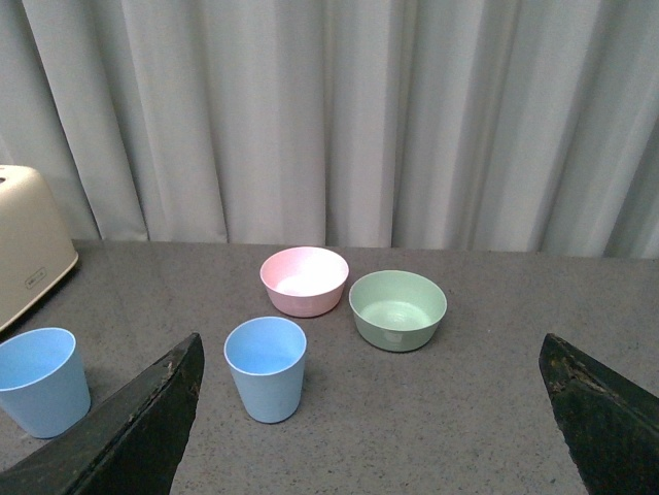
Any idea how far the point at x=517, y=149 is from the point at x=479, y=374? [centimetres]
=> 36.8 centimeters
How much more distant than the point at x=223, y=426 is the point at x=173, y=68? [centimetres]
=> 15.7 centimeters
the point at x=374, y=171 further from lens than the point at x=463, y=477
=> yes
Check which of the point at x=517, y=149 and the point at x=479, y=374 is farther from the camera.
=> the point at x=517, y=149
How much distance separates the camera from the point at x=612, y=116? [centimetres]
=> 59.5 centimeters
